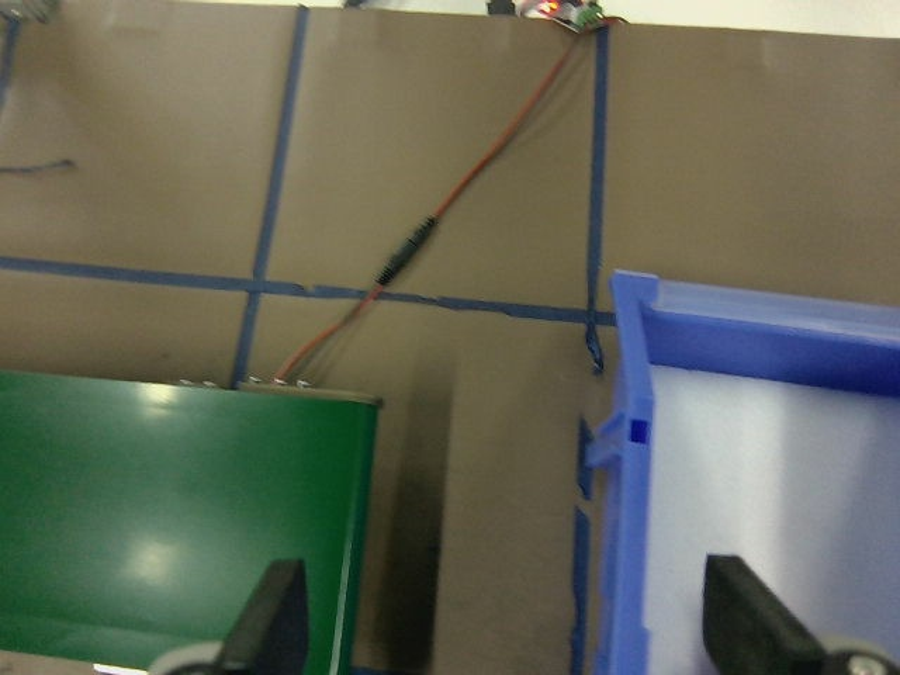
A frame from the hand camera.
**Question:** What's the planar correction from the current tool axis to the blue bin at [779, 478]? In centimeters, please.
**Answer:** 17.9 cm right, 4.9 cm down

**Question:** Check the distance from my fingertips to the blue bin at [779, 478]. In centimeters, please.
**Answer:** About 28.6 cm

